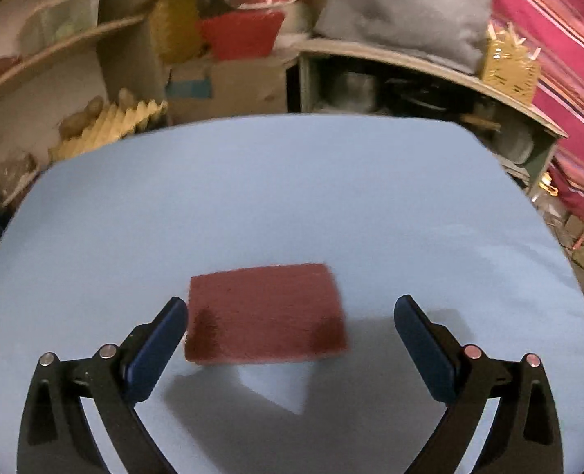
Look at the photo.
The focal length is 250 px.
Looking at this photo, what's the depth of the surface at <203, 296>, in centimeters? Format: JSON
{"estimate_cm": 13.3}
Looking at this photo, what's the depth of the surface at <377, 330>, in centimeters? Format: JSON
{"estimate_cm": 13.1}
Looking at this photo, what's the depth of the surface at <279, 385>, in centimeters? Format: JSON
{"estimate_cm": 11.3}
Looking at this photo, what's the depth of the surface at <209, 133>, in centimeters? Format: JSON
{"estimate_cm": 26.4}
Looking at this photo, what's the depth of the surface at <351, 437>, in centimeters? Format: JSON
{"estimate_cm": 9.4}
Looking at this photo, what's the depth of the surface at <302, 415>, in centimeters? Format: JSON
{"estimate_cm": 10.3}
